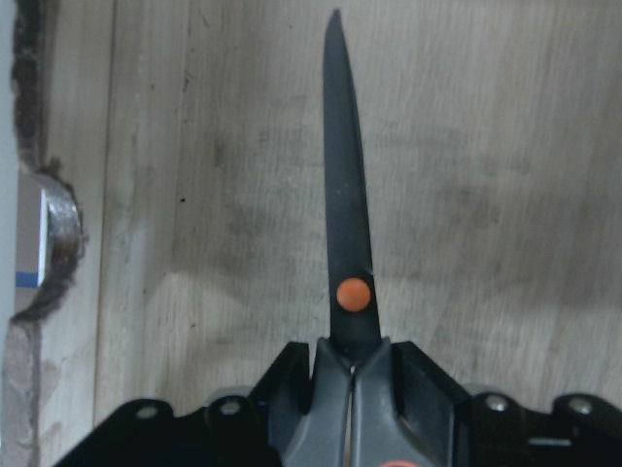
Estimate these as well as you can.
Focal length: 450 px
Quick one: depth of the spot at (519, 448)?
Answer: approx. 8.3 cm
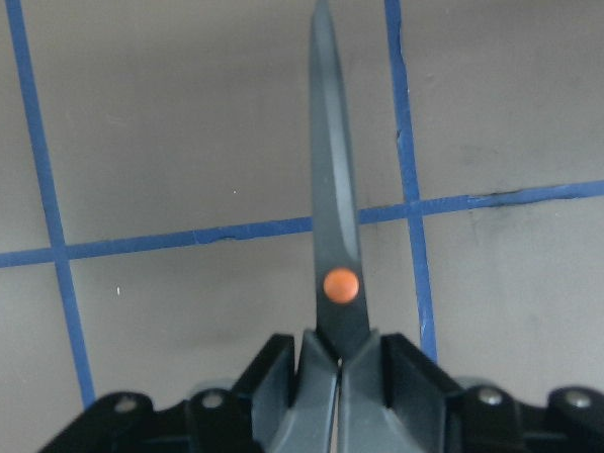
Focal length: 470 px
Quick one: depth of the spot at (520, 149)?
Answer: approx. 30.4 cm
